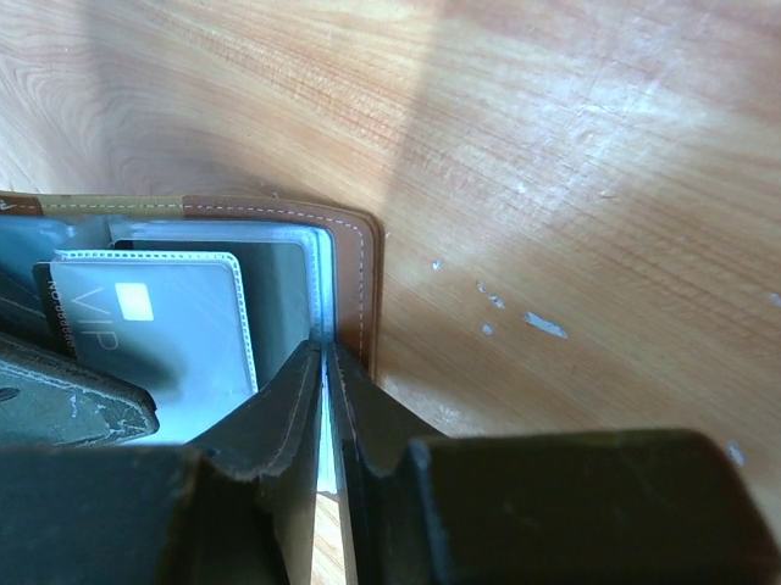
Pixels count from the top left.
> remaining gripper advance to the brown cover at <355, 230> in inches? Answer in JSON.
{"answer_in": 0.5}
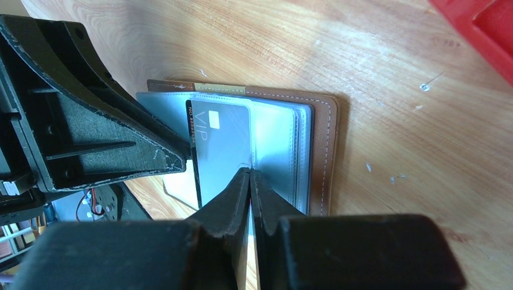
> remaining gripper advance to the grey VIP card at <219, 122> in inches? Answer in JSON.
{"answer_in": 1.1}
